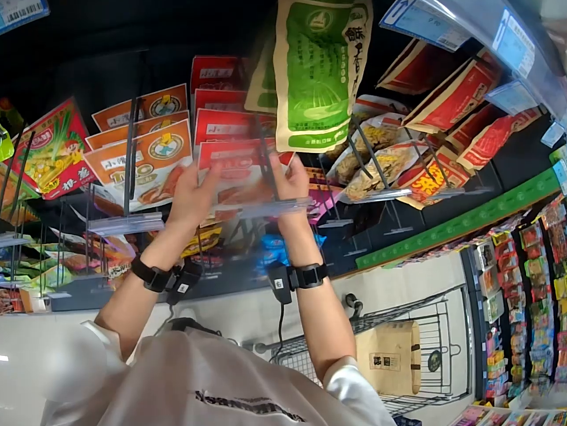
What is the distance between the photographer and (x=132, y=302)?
0.320m

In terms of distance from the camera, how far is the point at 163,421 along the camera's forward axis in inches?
6.81

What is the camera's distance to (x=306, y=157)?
2.459 feet

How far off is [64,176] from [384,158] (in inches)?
25.22

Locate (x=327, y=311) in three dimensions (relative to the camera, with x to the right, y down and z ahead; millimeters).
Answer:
(73, 153, 405)

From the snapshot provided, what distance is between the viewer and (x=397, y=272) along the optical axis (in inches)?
73.80

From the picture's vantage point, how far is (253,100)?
335 mm

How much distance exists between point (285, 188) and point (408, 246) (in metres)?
0.593

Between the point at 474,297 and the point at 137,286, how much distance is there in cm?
276.3

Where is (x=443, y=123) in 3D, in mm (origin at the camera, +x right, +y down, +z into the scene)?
(286, -159, 401)

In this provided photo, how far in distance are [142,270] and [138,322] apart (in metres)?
0.080

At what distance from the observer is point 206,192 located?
372 millimetres

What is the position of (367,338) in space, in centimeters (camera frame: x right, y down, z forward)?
(41.0, 57.6, 112.8)

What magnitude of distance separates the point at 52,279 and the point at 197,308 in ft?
2.610

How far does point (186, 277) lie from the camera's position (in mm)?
384

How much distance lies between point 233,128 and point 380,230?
80.1cm

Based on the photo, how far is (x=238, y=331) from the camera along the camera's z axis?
1.347 meters

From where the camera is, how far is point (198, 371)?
0.291 meters
